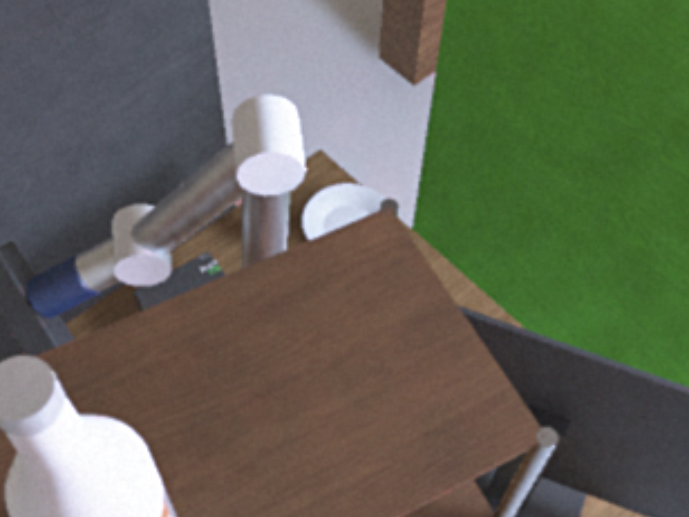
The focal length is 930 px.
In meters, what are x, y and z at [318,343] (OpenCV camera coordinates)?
(-0.021, 0.068, 0.743)

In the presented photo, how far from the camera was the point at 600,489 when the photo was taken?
4.058 feet

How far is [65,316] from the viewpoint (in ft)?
6.709

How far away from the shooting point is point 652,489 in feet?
3.867

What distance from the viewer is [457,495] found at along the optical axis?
89.6cm

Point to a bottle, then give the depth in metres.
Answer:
(88,500), 0.448 metres

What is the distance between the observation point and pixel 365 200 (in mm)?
1621

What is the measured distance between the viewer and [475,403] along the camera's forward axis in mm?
717

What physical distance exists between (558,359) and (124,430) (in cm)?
63.7

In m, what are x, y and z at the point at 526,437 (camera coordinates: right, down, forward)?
(0.140, 0.137, 0.702)

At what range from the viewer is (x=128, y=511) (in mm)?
468

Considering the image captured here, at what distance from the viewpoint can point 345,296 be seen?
2.518ft
